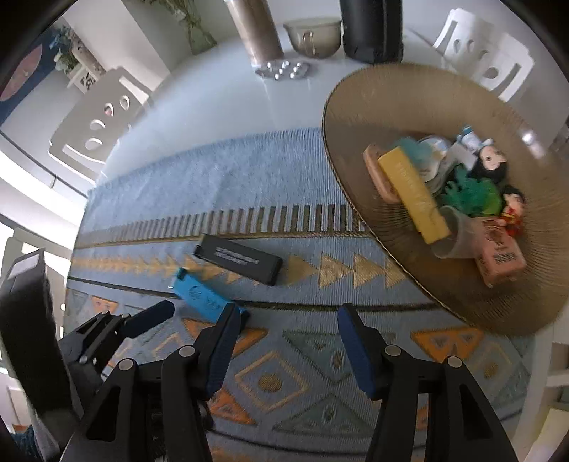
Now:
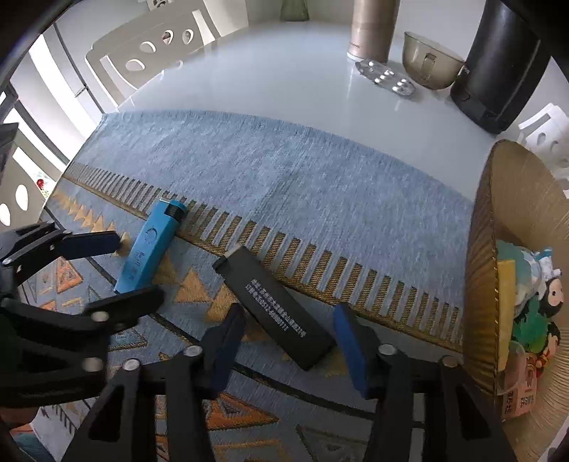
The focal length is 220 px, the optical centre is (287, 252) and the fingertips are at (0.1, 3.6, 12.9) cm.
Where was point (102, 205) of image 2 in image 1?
[116, 249]
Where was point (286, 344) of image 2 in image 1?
[251, 273]
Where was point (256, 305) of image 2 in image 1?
[223, 260]
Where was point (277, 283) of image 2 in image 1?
[234, 237]
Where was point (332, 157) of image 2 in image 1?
[251, 150]
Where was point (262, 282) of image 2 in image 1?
[223, 246]
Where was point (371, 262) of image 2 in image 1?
[293, 201]
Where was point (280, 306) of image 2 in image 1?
[238, 253]
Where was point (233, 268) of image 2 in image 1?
[205, 249]
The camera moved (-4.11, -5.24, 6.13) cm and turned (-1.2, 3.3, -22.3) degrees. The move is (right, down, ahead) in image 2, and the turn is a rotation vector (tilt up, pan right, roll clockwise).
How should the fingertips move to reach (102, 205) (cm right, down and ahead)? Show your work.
Same point in image 1: (116, 249)
Lens distortion: too large to triangulate
Estimated depth ≈ 15.9 cm
Right of the camera ≈ -18.6 cm
Down from the camera ≈ -4.7 cm
From the fingertips = (right, down, depth) - fingertips = (-18.6, -4.7, 15.9) - (0.1, 3.6, 12.9) = (-18.7, -8.3, 3.0) cm
If I closed now, would that point be between the fingertips? no
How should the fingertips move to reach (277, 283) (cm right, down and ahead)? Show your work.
Same point in image 1: (234, 237)
Lens distortion: small
With the camera's turn undone = (234, 237) rotated by (1.2, -3.3, 22.3) degrees = (231, 210)
Disparity in y = 210 - 283 = -73 px
Pixels from centre = 210 - 252 = -42 px
Depth = (focal length × move down - pixels from centre × move ahead) / disparity = (220 × (-5.24) - (-42) × 6.13) / (-73) = (-1152.8 - (-257.46)) / (-73) = -895.34 / (-73) = 12.3 cm
Right of the camera = (x - centre x) × depth / focal length = (277 - 287) × 12.3 / 220 = -0.6 cm
Down from the camera = (y - centre y) × depth / focal length = (283 - 252) × 12.3 / 220 = 1.7 cm
From the fingertips = (right, down, depth) - fingertips = (-0.6, 1.7, 12.3) - (0.1, 3.6, 12.9) = (-0.7, -1.9, -0.6) cm
If I closed now, would that point be between the fingertips? no
